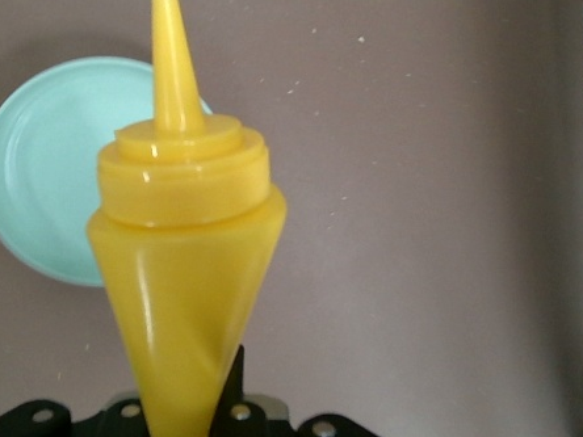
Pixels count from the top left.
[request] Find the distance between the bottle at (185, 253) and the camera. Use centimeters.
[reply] 10.8 centimeters.
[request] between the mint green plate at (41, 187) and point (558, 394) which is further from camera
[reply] Point (558, 394).
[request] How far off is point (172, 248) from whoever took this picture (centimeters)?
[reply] 10.7 centimeters.
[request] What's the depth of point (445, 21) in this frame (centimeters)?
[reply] 47.6 centimeters.
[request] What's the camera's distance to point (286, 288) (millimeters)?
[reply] 552 millimeters.
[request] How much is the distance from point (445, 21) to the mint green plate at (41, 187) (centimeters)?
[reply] 39.3 centimeters.
